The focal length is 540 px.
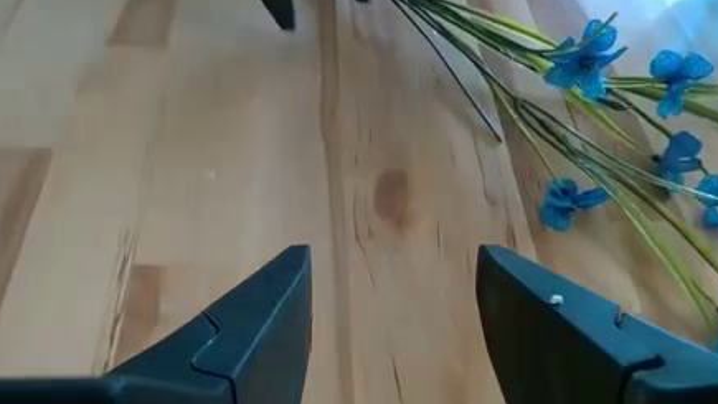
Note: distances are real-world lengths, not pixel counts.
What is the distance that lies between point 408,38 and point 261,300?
0.269m

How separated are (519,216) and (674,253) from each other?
7.8 centimetres

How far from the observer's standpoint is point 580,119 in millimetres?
304

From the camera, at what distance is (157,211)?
0.231 metres

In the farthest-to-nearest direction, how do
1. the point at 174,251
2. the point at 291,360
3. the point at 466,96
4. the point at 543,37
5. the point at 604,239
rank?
the point at 543,37
the point at 466,96
the point at 604,239
the point at 174,251
the point at 291,360

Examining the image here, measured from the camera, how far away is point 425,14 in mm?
332

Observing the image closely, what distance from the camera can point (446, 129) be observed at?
0.284 metres

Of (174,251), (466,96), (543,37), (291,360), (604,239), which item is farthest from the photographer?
(543,37)

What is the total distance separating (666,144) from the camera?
0.999 ft

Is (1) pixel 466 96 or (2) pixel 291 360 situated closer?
(2) pixel 291 360

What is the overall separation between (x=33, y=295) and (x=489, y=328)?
181mm

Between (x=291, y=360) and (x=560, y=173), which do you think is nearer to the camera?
(x=291, y=360)

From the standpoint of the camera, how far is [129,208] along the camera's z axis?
0.753 feet

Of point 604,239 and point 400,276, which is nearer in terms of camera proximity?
point 400,276

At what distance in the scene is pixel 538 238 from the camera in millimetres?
254

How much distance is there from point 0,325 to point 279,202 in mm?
116

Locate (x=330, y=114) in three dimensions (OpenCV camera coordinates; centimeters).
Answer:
(-1.4, -4.6, 27.6)

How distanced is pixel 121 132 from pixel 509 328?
0.217 metres

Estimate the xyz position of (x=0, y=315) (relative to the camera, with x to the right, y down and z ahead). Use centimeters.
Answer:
(-13.3, 4.2, 19.8)

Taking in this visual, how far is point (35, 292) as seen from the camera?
20.4cm

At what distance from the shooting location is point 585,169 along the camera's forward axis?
11.16 inches

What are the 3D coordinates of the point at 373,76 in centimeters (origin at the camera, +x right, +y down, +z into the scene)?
(0.8, -7.0, 29.7)

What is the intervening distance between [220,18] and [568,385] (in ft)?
0.942
